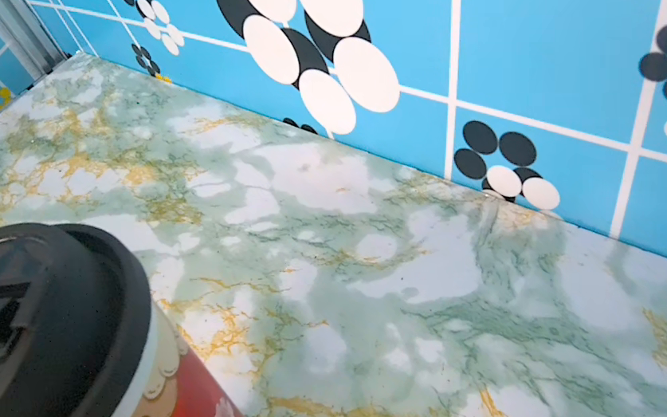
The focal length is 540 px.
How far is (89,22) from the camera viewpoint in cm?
57.4

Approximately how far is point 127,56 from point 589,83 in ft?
1.54

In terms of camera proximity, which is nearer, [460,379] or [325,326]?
[460,379]

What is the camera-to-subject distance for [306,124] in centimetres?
44.8

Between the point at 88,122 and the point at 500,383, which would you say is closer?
the point at 500,383

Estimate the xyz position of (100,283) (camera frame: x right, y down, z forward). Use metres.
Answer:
(-0.067, 0.020, 0.156)

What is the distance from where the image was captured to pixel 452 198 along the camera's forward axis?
37.2cm

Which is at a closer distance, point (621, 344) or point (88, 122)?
point (621, 344)

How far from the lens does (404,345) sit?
312mm

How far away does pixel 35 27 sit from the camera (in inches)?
25.82

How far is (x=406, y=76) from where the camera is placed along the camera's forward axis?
345 mm

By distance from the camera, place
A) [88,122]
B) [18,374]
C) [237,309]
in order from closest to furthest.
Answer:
[18,374], [237,309], [88,122]

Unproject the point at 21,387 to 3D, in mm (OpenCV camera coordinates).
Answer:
(-77, 41, 133)

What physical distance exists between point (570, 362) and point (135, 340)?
23.0 centimetres

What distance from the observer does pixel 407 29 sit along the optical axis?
319 millimetres

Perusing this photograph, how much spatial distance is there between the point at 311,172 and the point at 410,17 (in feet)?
0.49

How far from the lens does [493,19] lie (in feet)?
0.92

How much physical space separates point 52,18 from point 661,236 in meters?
0.64

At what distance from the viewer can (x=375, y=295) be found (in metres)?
0.34

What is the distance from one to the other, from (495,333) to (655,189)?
11.4 cm

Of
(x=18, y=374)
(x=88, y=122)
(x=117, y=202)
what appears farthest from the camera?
(x=88, y=122)

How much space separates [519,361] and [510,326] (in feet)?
0.07

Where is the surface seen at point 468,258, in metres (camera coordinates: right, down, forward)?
(0.088, 0.030, 0.339)
